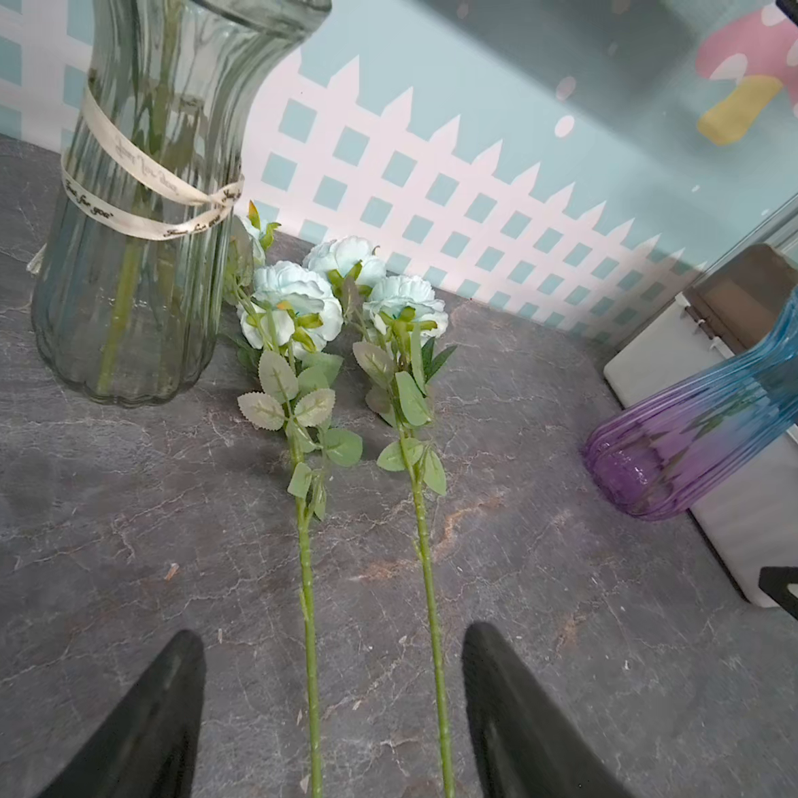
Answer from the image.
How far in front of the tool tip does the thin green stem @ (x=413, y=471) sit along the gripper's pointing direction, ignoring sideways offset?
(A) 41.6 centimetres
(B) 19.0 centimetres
(B) 19.0 centimetres
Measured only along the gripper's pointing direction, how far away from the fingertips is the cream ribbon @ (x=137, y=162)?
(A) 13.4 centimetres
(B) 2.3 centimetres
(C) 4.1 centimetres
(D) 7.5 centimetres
(A) 13.4 centimetres
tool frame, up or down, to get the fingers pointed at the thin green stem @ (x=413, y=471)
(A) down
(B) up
(A) down
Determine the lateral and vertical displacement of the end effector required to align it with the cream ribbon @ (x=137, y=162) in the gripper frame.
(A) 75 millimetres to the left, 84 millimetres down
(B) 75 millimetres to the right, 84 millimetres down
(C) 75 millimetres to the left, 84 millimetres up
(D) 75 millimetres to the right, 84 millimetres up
(C) 75 millimetres to the left, 84 millimetres up
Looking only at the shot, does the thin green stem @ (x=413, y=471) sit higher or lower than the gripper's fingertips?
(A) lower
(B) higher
(B) higher
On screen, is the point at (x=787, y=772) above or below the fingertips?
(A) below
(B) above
(A) below
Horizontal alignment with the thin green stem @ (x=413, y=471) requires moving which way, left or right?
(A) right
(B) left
(A) right
